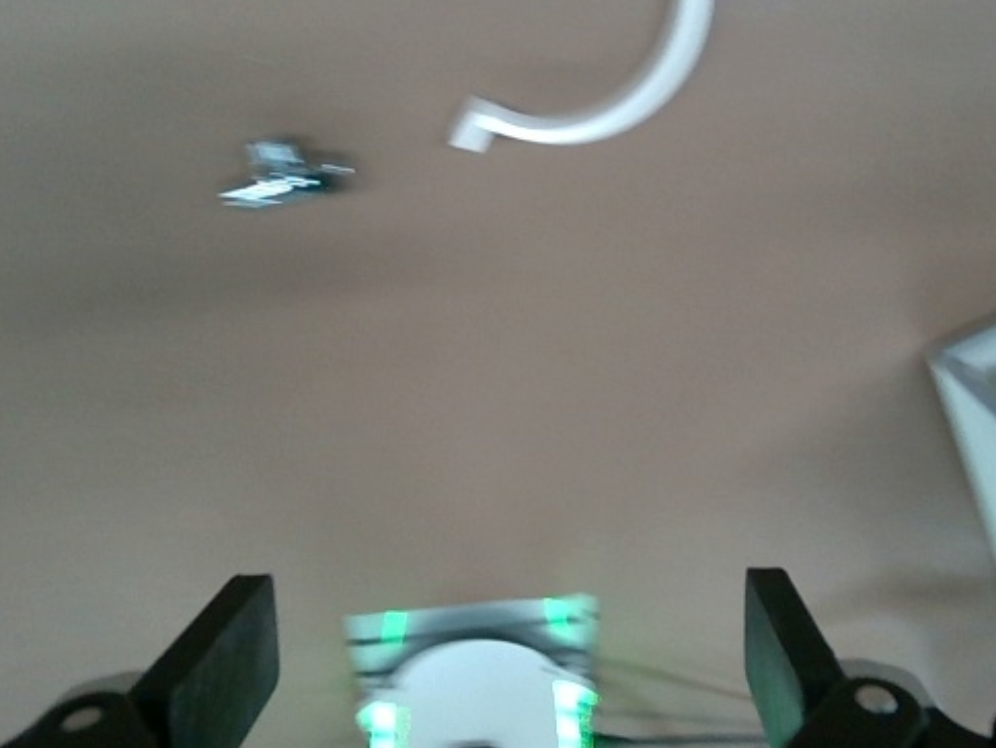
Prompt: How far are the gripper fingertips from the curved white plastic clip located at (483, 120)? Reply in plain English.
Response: The gap from the gripper tips to the curved white plastic clip located at (483, 120) is around 324 mm.

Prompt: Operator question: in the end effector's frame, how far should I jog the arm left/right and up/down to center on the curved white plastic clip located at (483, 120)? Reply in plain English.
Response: Aligning the claw with the curved white plastic clip located at (483, 120) in the tool frame takes 36 mm to the left and 131 mm up.

